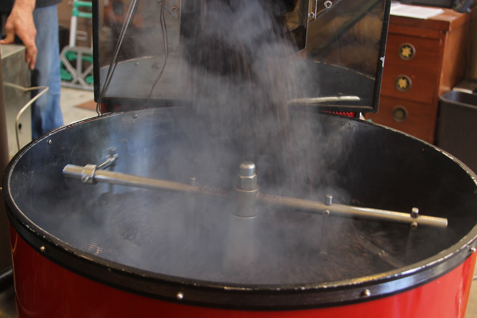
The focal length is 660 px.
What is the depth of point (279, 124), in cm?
141.6
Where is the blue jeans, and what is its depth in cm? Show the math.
Position in the image: (46, 72)
Endpoints: (45, 132), (47, 7)
Size in pixels = √((47 - 45)² + (132 - 7)²) = 125 px
Actual size ≈ 40.0 cm
Depth = focal length × actual size / size in pixels = 660 × 40.0 / 125 = 211.2 cm
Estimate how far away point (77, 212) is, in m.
1.340
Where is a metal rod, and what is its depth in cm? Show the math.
Position in the image: (260, 196)
Endpoints: (63, 170), (446, 225)
Size in pixels = √((446 - 63)² + (225 - 170)²) = 387 px
Actual size ≈ 70.3 cm
Depth = focal length × actual size / size in pixels = 660 × 70.3 / 387 = 119.9 cm
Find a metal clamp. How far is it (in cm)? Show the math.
Position in the image: (94, 168)
Endpoints: (81, 181), (116, 153)
Size in pixels = √((116 - 81)² + (181 - 153)²) = 45 px
Actual size ≈ 8.4 cm
Depth = focal length × actual size / size in pixels = 660 × 8.4 / 45 = 123.2 cm
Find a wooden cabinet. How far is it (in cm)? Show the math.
Position in the image: (420, 70)
Endpoints: (397, 129), (445, 9)
Size in pixels = √((445 - 397)² + (129 - 9)²) = 129 px
Actual size ≈ 42.6 cm
Depth = focal length × actual size / size in pixels = 660 × 42.6 / 129 = 218.0 cm
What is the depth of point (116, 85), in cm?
140.1
